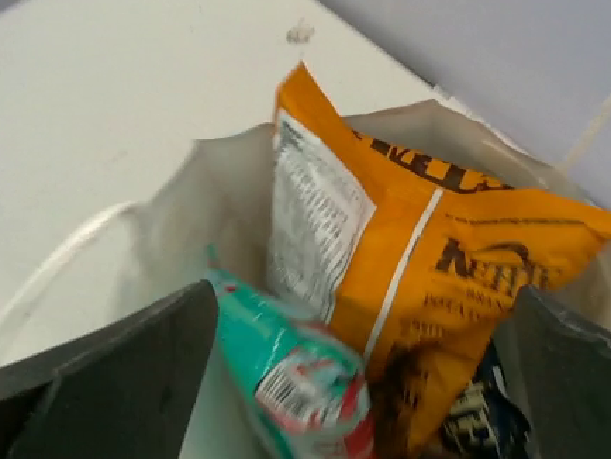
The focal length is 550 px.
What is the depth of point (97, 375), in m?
0.090
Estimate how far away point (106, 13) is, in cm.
62.8
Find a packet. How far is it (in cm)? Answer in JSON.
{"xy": [407, 248], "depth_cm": 21.6}
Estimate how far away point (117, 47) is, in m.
0.606
